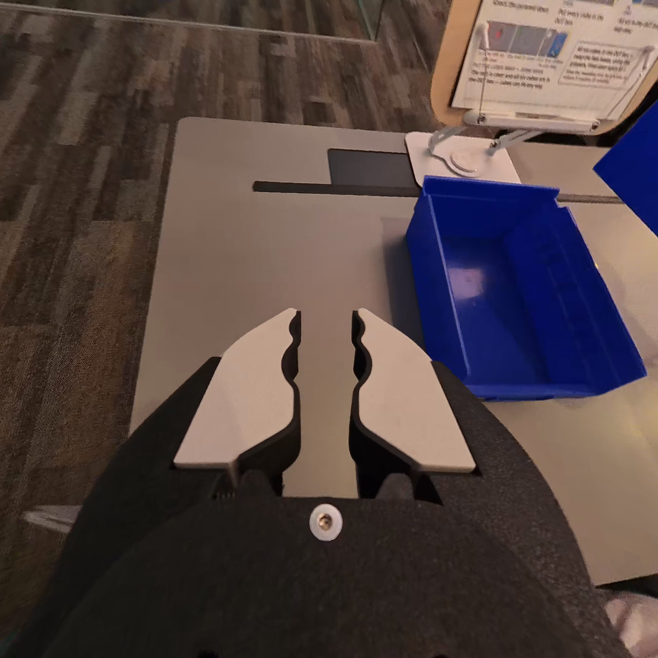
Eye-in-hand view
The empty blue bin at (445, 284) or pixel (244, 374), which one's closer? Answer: Pixel (244, 374).
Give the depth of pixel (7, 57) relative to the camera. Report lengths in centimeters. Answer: 159.4 centimeters.
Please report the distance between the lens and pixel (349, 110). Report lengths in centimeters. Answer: 178.0 centimeters.
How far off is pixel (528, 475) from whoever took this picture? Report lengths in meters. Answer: 0.062 meters.
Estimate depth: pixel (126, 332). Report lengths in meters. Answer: 1.055 meters.
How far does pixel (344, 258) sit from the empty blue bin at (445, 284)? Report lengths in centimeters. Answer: 17.0 centimeters.
